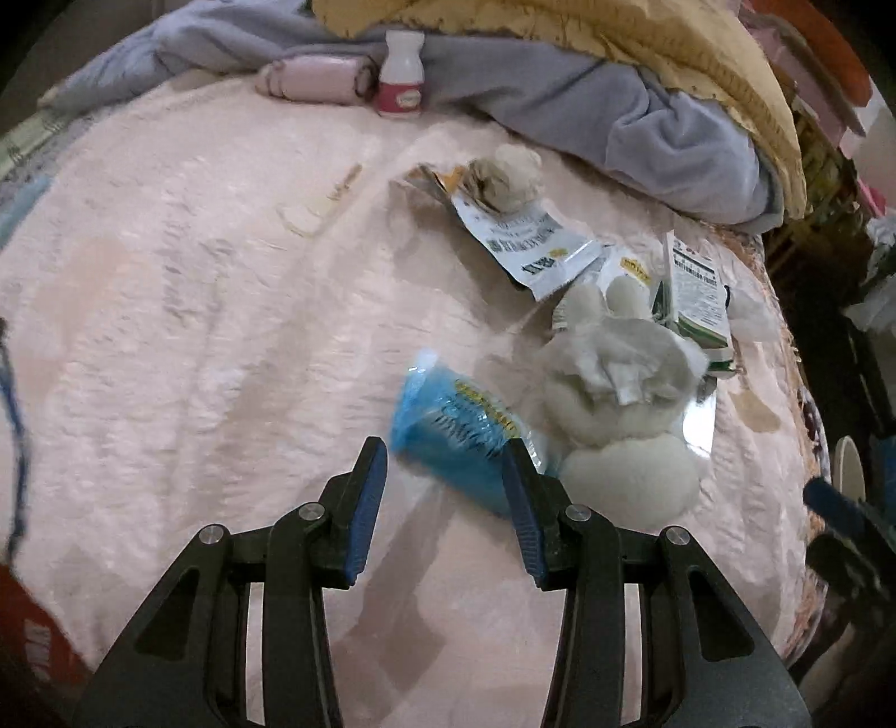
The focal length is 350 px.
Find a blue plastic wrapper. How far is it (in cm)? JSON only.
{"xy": [455, 428], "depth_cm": 12.7}
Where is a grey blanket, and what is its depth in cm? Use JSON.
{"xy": [676, 148], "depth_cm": 20.7}
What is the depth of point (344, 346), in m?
0.167
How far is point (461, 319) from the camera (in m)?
0.189
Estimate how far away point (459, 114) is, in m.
0.305
